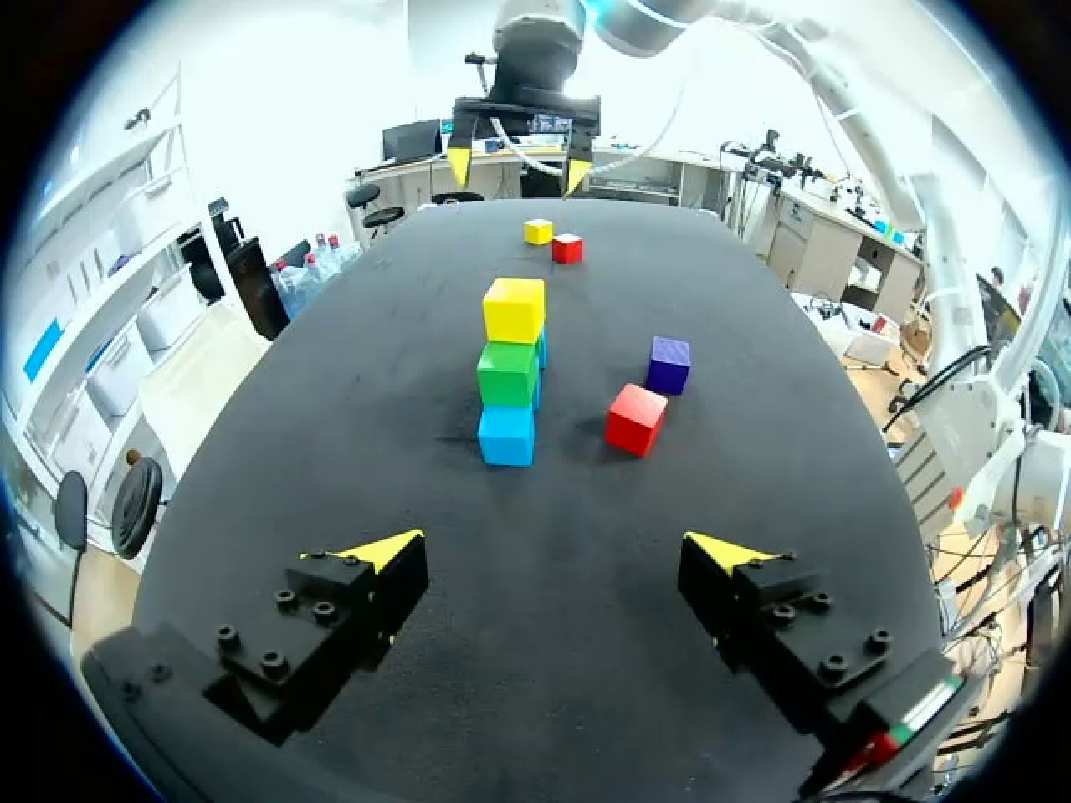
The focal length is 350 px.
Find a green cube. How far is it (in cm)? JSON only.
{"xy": [507, 372], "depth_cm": 19.7}
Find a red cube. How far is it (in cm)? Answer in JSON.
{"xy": [638, 410], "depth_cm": 21.4}
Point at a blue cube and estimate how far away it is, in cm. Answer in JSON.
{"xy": [507, 427], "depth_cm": 20.5}
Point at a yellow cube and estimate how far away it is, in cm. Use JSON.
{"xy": [514, 301], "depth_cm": 19.0}
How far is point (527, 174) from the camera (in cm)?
214.7
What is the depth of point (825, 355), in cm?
30.8
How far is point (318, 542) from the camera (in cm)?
17.7
